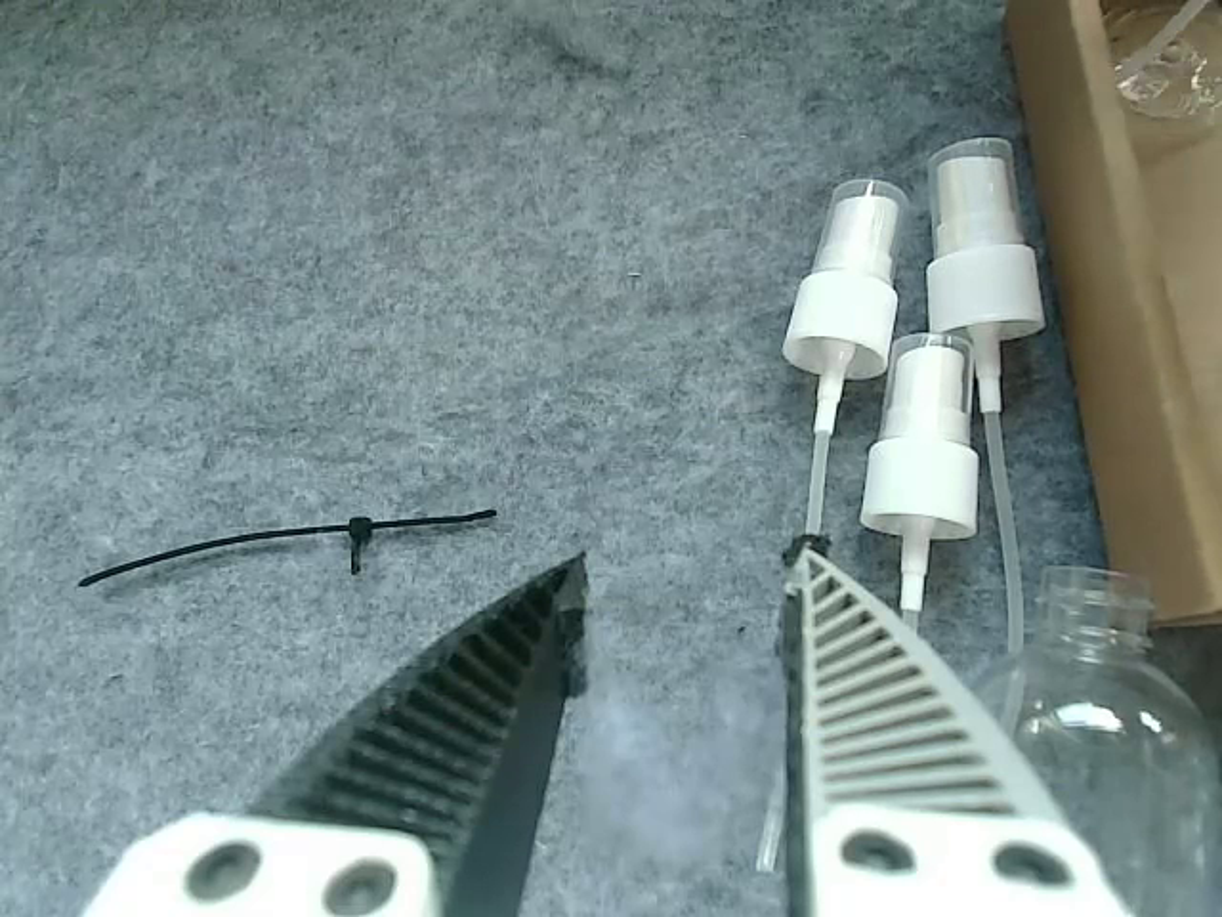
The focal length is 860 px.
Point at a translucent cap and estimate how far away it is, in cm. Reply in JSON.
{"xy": [867, 209], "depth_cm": 19.2}
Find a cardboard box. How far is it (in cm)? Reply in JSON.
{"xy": [1131, 182], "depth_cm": 15.7}
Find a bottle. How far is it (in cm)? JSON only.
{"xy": [1152, 830], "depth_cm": 16.8}
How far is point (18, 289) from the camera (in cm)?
25.0
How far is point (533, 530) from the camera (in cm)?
20.4
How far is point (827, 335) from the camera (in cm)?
18.2
